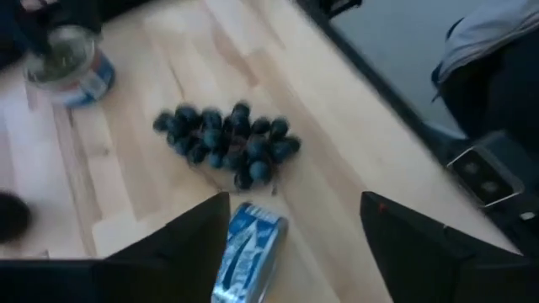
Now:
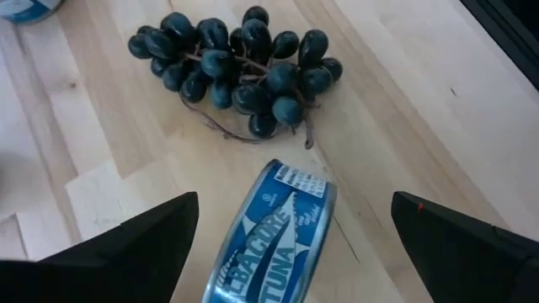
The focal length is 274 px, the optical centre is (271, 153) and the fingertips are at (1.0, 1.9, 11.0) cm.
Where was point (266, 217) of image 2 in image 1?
[238, 232]
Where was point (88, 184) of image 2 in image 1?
[110, 225]
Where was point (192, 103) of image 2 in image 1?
[195, 164]
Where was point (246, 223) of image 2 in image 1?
[228, 235]
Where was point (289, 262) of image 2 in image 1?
[250, 259]
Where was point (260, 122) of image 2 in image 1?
[242, 178]
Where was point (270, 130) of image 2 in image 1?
[249, 184]
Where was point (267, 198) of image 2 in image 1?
[239, 222]
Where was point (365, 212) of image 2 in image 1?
[314, 241]
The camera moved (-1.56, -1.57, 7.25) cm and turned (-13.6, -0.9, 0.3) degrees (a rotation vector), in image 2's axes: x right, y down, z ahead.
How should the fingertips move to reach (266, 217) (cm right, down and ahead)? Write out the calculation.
In image 1: (238, 232)
Lens distortion: small
Corrected for the turn = (238, 232) rotated by (13.6, 0.9, -0.3) degrees = (244, 165)
Disparity in y = 165 - 217 = -52 px
Pixels from centre = 165 - 153 = 12 px
Depth = (focal length * move down - pixels from centre * move ahead) / disparity = (274 * (-1.57) - 12 * 7.25) / (-52) = (-430.18 - 87) / (-52) = -517.18 / (-52) = 9.9 cm
Right of the camera = (x - centre x) * depth / focal length = (266 - 271) * 9.9 / 274 = -0.2 cm
Down from the camera = (y - centre y) * depth / focal length = (217 - 153) * 9.9 / 274 = 2.3 cm
From the fingertips = (right, down, depth) - fingertips = (-0.2, 2.3, 9.9) - (1.0, 1.9, 11.0) = (-1.2, 0.4, -1.1) cm
If I closed now, would that point be between the fingertips? yes
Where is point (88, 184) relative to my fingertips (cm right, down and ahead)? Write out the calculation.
In image 1: (110, 225)
Lens distortion: small
Corrected for the turn = (110, 225) rotated by (13.6, 0.9, -0.3) degrees = (121, 159)
Disparity in x = 121 - 88 = 33 px
Pixels from centre = 121 - 271 = -150 px
Depth = (focal length * move right - pixels from centre * move ahead) / disparity = (274 * (-1.56) - (-150) * 7.25) / 33 = (-427.44 - (-1087.5)) / 33 = 660.06 / 33 = 20.0 cm
Right of the camera: about -13.6 cm
Down from the camera: about 2.3 cm
From the fingertips = (right, down, depth) - fingertips = (-13.6, 2.3, 20.0) - (1.0, 1.9, 11.0) = (-14.6, 0.4, 9.0) cm
If I closed now, would that point be between the fingertips? no
